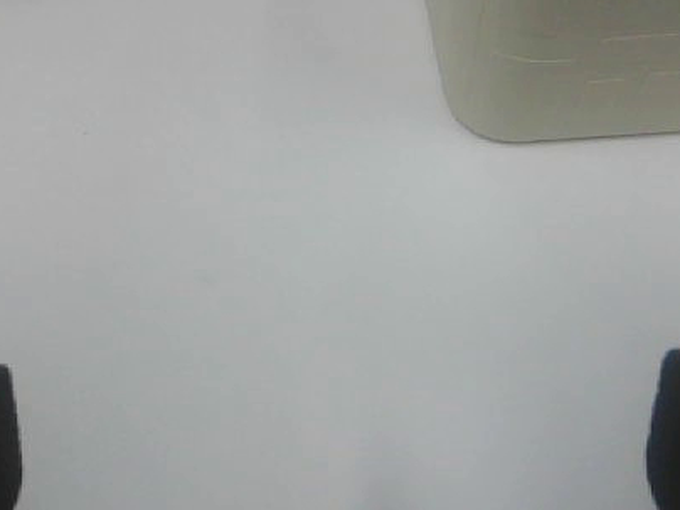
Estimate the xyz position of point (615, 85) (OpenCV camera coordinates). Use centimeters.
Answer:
(11.8, -7.3, 35.9)

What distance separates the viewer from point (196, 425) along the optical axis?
1.114ft

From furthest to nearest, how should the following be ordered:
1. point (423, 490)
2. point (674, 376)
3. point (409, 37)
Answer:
point (409, 37)
point (423, 490)
point (674, 376)

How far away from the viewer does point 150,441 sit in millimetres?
337

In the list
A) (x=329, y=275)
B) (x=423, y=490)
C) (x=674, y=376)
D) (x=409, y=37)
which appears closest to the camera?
(x=674, y=376)

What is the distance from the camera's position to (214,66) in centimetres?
42.8

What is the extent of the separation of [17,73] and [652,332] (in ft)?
1.073

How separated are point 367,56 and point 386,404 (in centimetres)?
18.5

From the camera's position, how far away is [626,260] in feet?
1.231

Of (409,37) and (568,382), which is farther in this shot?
(409,37)

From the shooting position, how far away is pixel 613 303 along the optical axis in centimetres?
36.5

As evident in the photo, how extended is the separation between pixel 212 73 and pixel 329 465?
0.206 m

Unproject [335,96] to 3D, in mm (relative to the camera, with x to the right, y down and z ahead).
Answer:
(-2, -80, 418)

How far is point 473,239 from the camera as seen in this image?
1.247 feet

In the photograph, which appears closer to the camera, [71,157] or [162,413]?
[162,413]

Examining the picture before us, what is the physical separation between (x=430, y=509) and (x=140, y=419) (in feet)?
0.387

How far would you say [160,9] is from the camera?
446mm

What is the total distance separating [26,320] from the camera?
36.0cm

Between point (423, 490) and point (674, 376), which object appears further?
point (423, 490)

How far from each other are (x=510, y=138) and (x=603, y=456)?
148mm

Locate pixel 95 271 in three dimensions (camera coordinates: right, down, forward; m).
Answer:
(-0.108, 0.007, 0.372)

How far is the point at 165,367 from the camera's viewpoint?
0.351 meters

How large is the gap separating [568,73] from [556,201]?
6.6 cm
